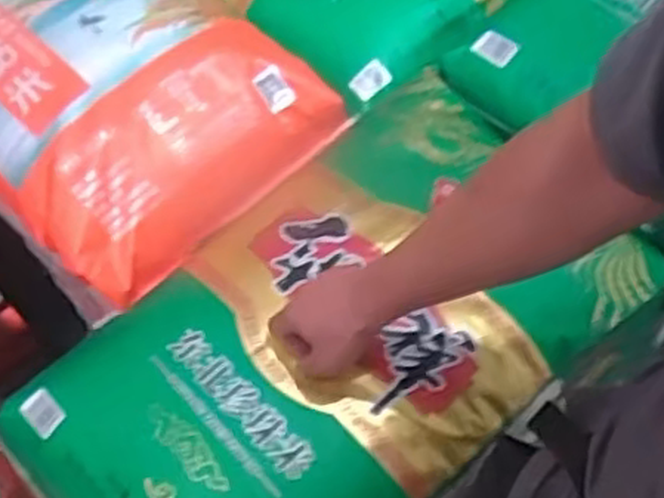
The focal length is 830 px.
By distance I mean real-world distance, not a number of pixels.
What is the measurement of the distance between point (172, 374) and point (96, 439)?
0.093 metres

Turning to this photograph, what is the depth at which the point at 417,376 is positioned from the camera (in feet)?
2.585

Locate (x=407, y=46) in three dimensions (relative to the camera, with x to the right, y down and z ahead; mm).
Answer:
(89, -240, 1016)

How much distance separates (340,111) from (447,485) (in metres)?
0.437

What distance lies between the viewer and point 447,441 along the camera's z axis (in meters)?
0.784

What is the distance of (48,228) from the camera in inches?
33.53

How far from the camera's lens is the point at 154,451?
0.757 metres

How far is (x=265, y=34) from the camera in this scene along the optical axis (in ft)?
3.205

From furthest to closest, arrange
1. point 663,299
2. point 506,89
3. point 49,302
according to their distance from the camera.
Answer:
point 49,302 → point 506,89 → point 663,299

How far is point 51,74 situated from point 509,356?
1.876ft

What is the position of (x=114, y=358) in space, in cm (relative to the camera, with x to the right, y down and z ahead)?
(-21.3, 10.7, 80.1)

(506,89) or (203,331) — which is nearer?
(203,331)

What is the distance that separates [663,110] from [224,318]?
0.517m

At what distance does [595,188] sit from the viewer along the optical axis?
0.501m

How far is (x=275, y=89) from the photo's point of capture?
0.942m

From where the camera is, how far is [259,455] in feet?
2.465

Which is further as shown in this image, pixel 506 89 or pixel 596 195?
pixel 506 89

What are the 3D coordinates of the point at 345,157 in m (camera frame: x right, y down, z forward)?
(0.014, -0.099, 0.920)

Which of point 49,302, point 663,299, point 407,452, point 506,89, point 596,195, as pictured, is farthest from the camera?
point 49,302

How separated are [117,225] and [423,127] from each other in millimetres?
347

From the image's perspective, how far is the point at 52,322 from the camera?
4.964 ft

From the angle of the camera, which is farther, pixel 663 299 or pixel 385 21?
pixel 385 21

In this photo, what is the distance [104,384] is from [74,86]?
0.336 meters
